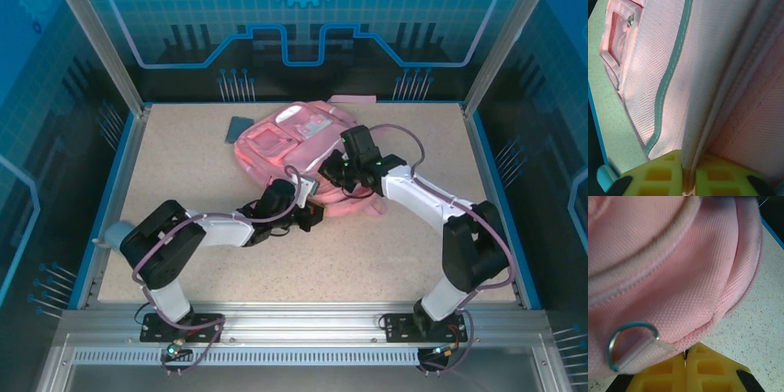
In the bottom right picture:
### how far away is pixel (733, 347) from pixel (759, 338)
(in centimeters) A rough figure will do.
6 cm

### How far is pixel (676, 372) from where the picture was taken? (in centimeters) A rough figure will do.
6 cm

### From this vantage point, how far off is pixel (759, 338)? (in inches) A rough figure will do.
10 in

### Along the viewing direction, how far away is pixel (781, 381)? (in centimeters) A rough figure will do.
23 cm

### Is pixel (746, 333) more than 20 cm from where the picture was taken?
yes

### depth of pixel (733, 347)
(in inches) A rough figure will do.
8 in

